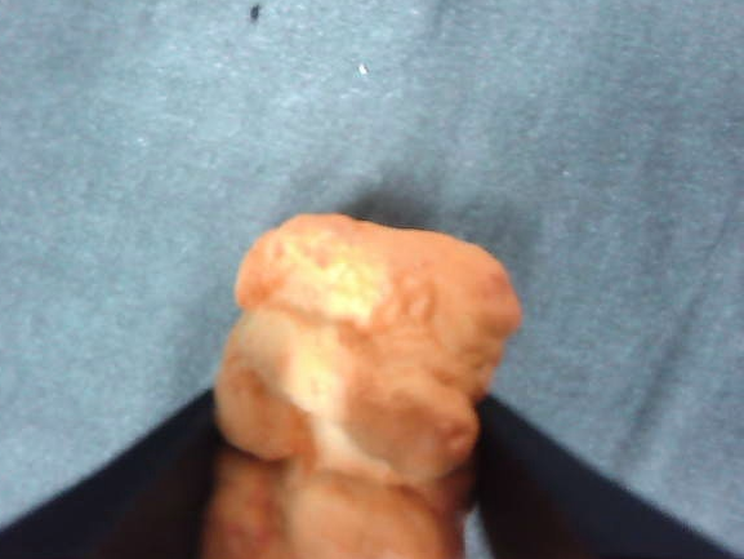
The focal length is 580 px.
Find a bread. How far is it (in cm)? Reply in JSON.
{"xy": [364, 342], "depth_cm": 9.3}
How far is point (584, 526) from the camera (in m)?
0.07
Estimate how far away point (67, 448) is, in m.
0.14
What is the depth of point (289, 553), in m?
0.09
